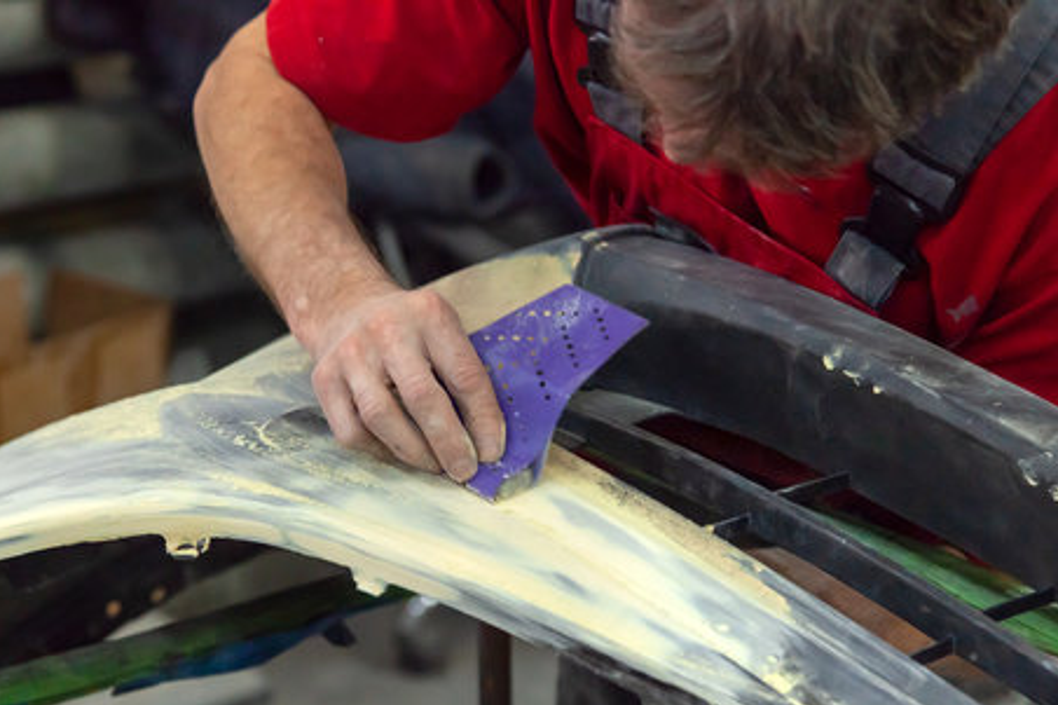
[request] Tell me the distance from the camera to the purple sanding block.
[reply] Close to 5.1 feet.
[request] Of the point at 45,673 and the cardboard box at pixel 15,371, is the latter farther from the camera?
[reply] Yes
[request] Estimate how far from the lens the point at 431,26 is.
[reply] Looks like 6.1 feet.
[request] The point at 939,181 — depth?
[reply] Looks like 5.2 feet.
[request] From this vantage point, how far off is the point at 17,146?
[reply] Roughly 11.9 feet.
